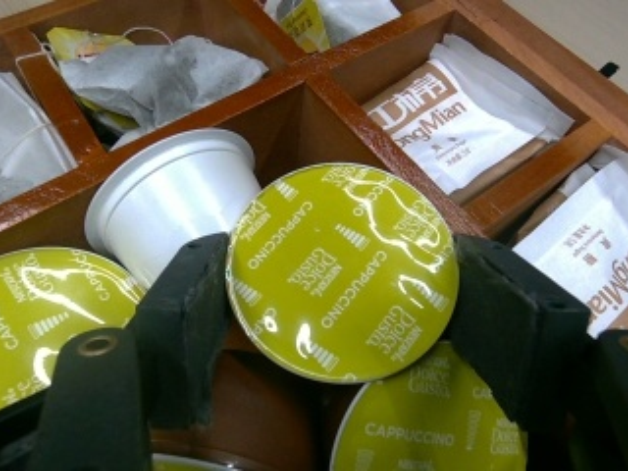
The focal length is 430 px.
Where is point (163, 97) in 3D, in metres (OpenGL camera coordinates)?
(-0.043, 0.039, -0.119)

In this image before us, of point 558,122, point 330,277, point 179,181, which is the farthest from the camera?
point 558,122

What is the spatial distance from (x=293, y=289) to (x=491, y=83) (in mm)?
106

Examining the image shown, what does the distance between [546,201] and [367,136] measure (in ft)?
0.191

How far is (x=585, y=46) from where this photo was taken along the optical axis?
0.222m

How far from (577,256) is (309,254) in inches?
3.04

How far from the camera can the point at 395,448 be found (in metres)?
0.088

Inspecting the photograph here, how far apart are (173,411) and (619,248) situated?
0.397 feet

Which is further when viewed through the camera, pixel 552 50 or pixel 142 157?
pixel 552 50

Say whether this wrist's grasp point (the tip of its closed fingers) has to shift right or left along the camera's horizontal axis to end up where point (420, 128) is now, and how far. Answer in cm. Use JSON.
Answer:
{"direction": "right", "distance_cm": 2.9}

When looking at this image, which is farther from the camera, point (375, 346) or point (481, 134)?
point (481, 134)

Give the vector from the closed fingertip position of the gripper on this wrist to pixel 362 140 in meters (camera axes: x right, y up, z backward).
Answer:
(0.007, 0.034, -0.002)

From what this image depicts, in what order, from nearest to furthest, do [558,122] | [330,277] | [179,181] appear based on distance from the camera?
[330,277], [179,181], [558,122]

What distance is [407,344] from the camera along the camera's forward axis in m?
0.089

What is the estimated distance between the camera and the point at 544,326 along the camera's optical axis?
6.5cm

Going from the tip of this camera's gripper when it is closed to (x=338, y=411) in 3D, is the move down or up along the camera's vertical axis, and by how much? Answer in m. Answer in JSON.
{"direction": "down", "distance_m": 0.029}

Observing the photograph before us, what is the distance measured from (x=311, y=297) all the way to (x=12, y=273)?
0.071m

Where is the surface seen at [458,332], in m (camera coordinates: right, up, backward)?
(0.029, -0.019, -0.085)

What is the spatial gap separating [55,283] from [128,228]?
0.069 ft

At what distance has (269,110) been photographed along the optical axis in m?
0.122

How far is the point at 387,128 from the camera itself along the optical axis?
0.141 meters

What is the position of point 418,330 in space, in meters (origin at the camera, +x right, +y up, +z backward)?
(0.020, -0.019, -0.083)

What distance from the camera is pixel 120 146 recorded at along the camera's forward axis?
4.22 inches

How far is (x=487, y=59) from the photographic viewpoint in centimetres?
14.2

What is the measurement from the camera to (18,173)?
0.117 metres

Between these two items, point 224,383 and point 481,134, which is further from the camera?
point 481,134

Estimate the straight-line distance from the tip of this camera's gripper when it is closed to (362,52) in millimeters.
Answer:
68
